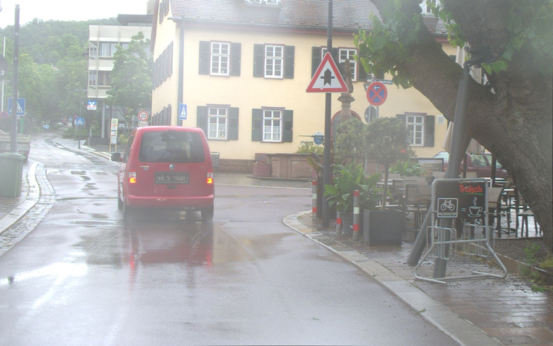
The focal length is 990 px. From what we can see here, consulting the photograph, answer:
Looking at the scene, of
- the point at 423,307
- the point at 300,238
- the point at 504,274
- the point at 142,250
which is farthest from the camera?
the point at 142,250

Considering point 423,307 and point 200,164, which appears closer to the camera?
point 423,307

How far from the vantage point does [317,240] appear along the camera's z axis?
15722mm

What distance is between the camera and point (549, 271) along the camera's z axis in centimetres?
1094

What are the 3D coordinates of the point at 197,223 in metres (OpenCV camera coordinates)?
(-1.43, 1.00, 18.33)

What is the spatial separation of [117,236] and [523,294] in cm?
944

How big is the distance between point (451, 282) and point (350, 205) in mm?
5840

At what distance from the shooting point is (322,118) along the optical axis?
48039 mm

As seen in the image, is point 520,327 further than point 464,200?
No

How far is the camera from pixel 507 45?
1040 cm

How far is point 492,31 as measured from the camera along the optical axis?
10.3m

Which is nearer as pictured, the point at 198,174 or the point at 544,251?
the point at 544,251

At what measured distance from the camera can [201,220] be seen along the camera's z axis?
62.7 ft

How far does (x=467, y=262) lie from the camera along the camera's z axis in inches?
497

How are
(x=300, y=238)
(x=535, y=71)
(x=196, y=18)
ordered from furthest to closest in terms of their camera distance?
(x=196, y=18), (x=300, y=238), (x=535, y=71)

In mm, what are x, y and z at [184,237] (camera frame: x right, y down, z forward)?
(-1677, 1242, 18284)

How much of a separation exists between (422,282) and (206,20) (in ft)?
120

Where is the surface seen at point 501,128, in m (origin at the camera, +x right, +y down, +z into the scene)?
(2.60, -0.47, 11.31)

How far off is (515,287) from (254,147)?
3696 cm

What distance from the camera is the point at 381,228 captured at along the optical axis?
48.0 ft

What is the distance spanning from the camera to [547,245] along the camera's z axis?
44.9ft

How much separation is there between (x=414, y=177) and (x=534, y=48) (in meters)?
9.70

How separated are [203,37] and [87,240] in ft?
106
